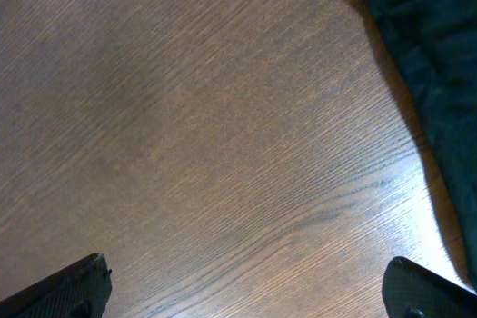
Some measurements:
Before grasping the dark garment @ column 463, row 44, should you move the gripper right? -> Yes
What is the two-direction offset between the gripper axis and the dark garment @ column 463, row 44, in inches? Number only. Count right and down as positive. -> (5.8, -2.4)
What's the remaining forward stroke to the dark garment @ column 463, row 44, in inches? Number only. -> 5.7
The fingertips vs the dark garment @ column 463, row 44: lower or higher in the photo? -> Lower
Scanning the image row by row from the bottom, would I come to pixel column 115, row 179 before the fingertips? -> No
